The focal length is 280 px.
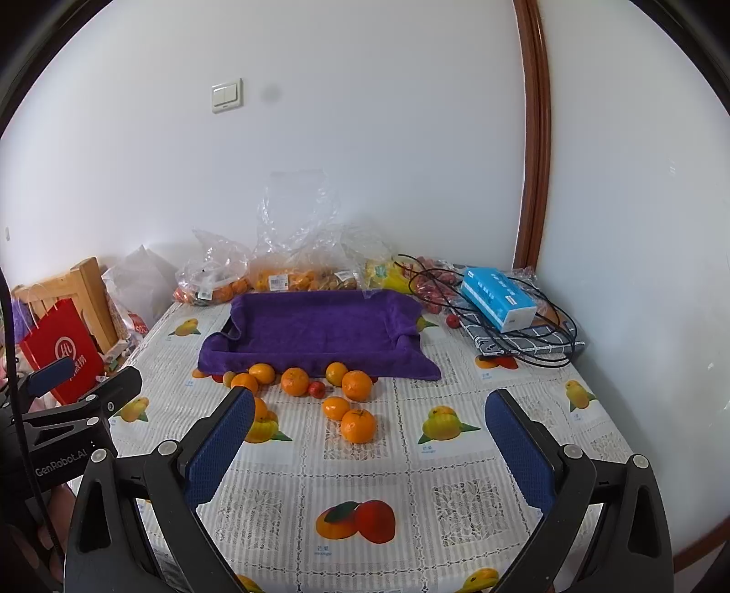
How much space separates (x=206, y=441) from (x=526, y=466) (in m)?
0.10

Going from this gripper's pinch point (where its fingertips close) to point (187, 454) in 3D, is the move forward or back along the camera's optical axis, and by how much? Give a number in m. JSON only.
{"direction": "back", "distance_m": 0.068}

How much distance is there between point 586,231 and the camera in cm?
46.5

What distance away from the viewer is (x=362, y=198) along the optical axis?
66.3 cm

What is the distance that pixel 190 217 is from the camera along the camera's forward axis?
65.2 cm

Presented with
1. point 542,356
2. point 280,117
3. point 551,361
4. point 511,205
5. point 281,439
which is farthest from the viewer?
point 511,205

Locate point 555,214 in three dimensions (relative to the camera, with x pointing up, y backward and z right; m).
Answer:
(0.246, -0.576, 0.473)

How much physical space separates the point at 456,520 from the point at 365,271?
50.1 centimetres

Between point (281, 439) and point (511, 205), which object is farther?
point (511, 205)

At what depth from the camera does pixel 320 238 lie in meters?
0.48

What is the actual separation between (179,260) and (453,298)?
0.78 m

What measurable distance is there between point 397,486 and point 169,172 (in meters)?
0.89

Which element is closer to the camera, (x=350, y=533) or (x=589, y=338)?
(x=350, y=533)

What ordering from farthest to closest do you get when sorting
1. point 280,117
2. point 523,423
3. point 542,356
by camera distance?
point 280,117 > point 542,356 > point 523,423

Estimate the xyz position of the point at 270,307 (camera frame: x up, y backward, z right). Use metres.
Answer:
(0.007, -0.576, -0.212)

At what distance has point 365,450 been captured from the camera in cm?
31.1

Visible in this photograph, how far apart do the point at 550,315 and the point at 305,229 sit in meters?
0.56

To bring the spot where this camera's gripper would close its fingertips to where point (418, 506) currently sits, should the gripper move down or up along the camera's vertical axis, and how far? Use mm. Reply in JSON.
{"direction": "down", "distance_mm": 175}

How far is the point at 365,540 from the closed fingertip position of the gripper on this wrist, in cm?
21.4

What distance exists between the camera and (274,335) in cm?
50.9

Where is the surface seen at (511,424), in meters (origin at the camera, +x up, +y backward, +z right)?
(-0.041, -0.086, 0.051)

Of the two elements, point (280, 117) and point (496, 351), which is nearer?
point (496, 351)

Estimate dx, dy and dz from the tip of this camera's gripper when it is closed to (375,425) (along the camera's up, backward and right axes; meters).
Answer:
(-0.103, -0.191, 0.005)

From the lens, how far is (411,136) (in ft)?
1.91

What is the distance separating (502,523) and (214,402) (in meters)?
0.42

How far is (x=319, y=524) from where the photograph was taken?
0.23 metres

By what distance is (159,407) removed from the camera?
0.34 metres
